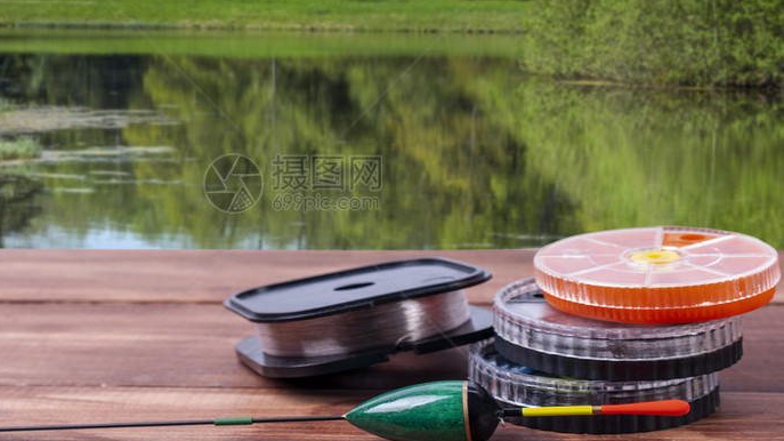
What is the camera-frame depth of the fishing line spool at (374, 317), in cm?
37.6
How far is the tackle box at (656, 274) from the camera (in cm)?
34.4
